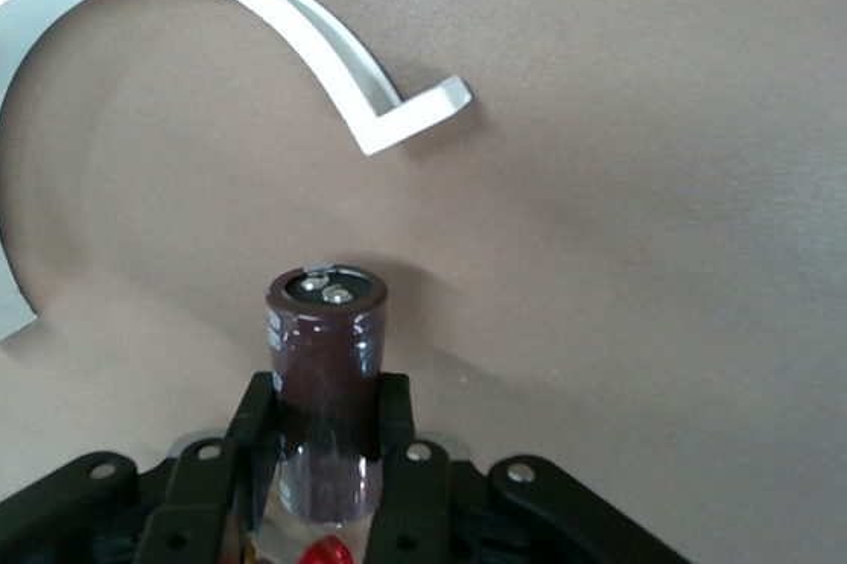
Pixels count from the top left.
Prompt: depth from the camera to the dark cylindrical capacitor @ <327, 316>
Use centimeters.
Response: approx. 14.1 centimeters

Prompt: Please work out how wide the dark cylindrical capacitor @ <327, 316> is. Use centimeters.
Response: approx. 2.6 centimeters

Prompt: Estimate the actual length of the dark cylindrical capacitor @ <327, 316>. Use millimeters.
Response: approx. 67 millimeters

